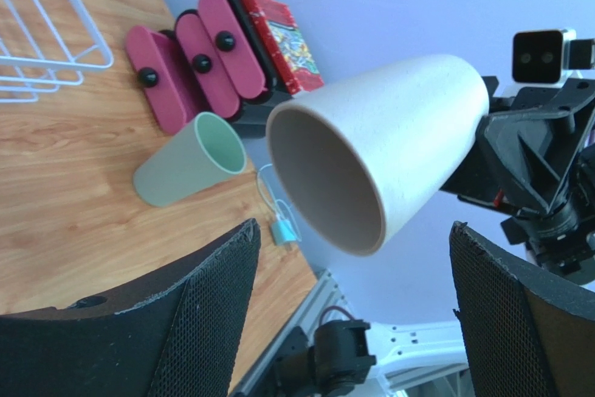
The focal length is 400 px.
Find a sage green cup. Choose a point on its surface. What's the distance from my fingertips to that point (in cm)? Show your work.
Where the fingertips would meet: at (353, 232), depth ≈ 14.9 cm
Sage green cup: at (187, 171), depth ≈ 47.6 cm
Forward = object depth − fingertip depth = 47.6 − 14.9 = 32.7 cm
Right of the fingertips ≈ -20.2 cm
Down from the fingertips ≈ -3.1 cm
Straight-line distance = √(forward² + right² + down²) = √(32.7² + (-20.2)² + (-3.1)²) = 38.6 cm
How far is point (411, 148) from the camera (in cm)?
17.1
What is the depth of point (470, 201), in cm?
28.7
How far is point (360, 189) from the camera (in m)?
0.22
